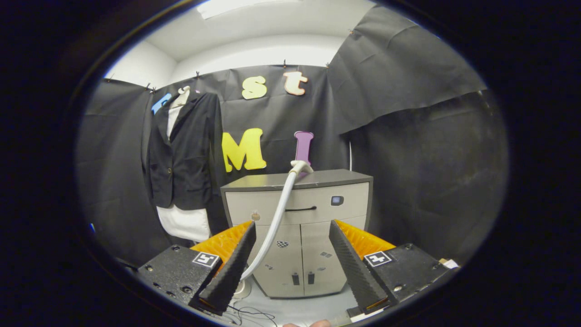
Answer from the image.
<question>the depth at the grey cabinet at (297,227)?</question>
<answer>approx. 18.7 inches</answer>
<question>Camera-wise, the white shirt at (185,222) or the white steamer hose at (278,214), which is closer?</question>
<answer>the white steamer hose</answer>
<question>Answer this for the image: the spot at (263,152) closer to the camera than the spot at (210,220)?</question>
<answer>no</answer>
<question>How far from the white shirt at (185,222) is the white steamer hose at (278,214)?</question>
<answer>approx. 18.2 inches</answer>
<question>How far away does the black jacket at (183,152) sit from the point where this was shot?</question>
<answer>approx. 19.4 inches</answer>
